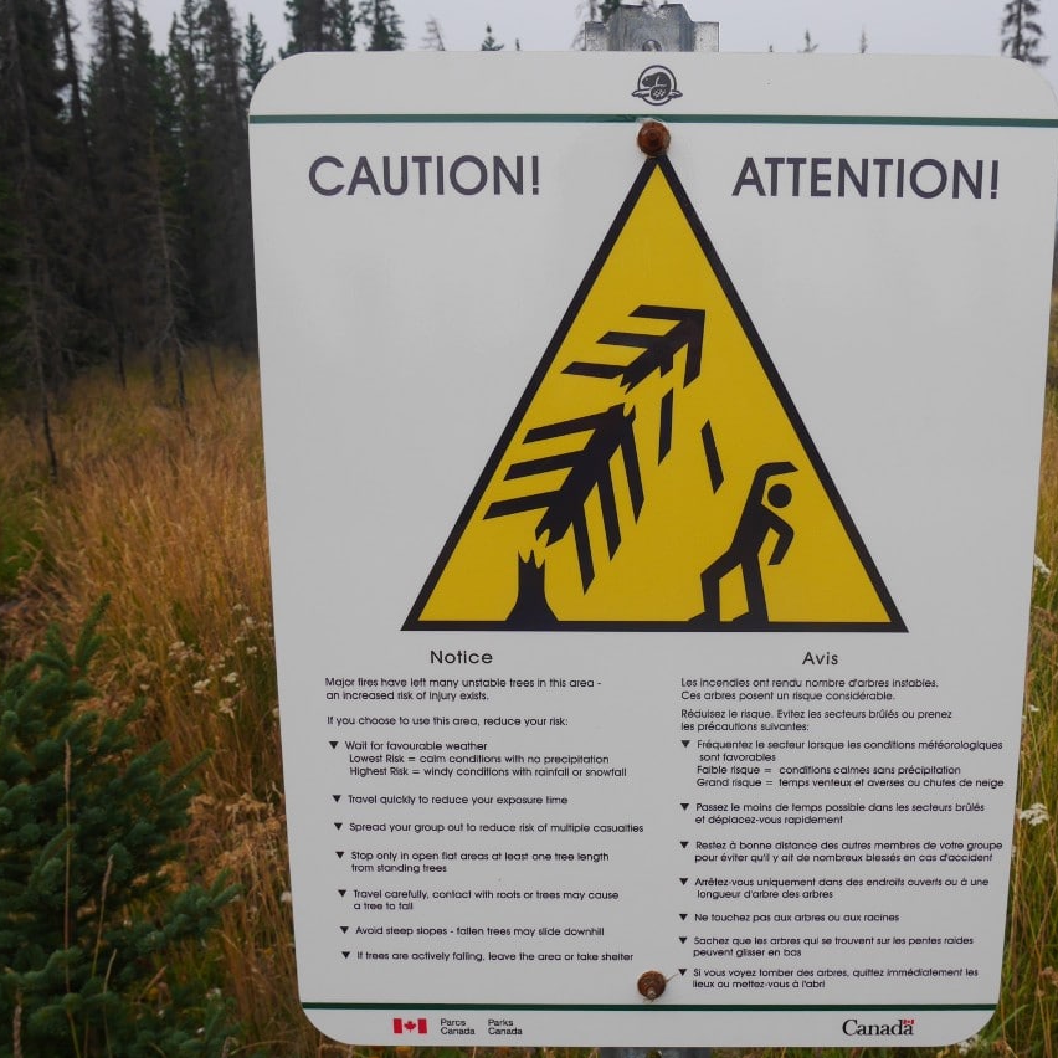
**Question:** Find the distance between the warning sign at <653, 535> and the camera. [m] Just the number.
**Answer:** 0.631

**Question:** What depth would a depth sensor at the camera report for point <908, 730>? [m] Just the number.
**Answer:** 0.653

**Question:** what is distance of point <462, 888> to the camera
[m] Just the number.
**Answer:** 0.657

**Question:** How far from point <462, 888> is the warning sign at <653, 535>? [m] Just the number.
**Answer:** 0.233

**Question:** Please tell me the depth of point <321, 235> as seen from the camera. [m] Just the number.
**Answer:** 0.619

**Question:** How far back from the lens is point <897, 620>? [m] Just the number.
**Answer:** 0.646

